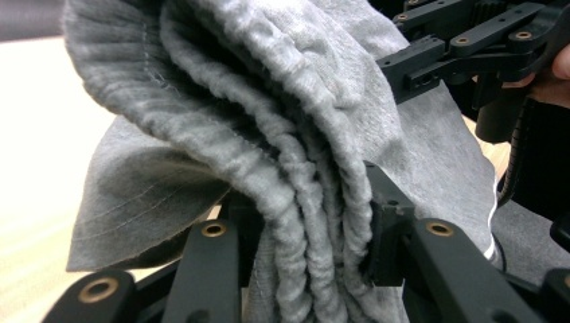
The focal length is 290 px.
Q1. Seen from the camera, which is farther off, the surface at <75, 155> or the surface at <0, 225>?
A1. the surface at <75, 155>

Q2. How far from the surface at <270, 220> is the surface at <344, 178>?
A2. approx. 2.1 cm

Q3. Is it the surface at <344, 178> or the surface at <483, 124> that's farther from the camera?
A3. the surface at <483, 124>

